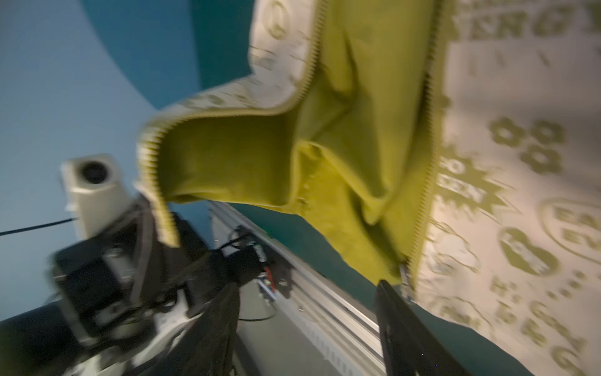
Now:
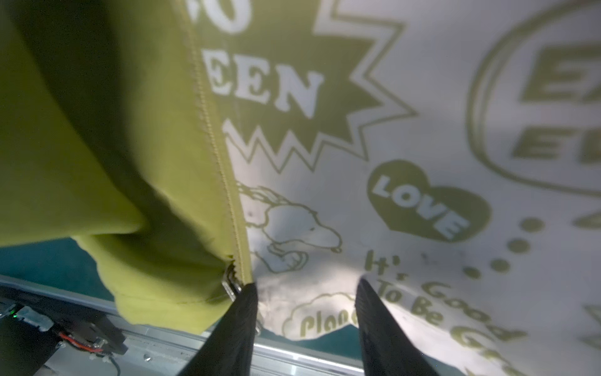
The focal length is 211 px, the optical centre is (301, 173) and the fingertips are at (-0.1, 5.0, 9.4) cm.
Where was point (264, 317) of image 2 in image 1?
[417, 296]
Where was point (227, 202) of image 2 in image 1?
[418, 225]
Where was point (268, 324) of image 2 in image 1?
[418, 301]
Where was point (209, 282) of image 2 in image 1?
[391, 264]
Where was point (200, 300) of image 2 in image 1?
[387, 270]
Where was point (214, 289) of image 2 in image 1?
[393, 268]
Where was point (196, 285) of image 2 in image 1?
[387, 262]
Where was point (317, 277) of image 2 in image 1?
[458, 284]
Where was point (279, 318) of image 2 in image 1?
[427, 299]
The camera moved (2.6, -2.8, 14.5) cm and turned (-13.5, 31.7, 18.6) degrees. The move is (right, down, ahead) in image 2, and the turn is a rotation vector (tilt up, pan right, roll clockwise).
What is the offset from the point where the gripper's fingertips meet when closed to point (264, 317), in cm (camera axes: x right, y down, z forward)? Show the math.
In image 1: (417, 296)
Lens distortion: small
Corrected for the turn = (417, 296) rotated by (13.5, -31.7, -18.6) degrees = (306, 208)
Parallax in y = 208 - 317 = -109 px
Pixels from centre = 208 - 173 = 35 px
Depth = (focal length · move down - pixels from centre · move ahead) / parallax = (211 · (-2.8) - 35 · 14.5) / (-109) = (-590.8 - 507.5) / (-109) = -1098.3 / (-109) = 10.1 cm
Right of the camera ≈ -1.8 cm
Down from the camera ≈ 6.5 cm
From the fingertips = (right, down, depth) - fingertips = (-1.8, 6.5, 10.1) - (-0.1, 5.0, 9.4) = (-1.7, 1.5, 0.7) cm
Between the fingers? maybe
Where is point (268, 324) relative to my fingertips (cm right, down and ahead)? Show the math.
In image 1: (418, 301)
Lens distortion: small
Corrected for the turn = (418, 301) rotated by (13.5, -31.7, -18.6) degrees = (308, 211)
Parallax in y = 211 - 324 = -113 px
Pixels from centre = 211 - 173 = 38 px
Depth = (focal length · move down - pixels from centre · move ahead) / parallax = (211 · (-2.8) - 38 · 14.5) / (-113) = (-590.8 - 551) / (-113) = -1141.8 / (-113) = 10.1 cm
Right of the camera ≈ -1.6 cm
Down from the camera ≈ 6.8 cm
From the fingertips = (right, down, depth) - fingertips = (-1.6, 6.8, 10.1) - (-0.1, 5.0, 9.4) = (-1.5, 1.8, 0.7) cm
Between the fingers? no
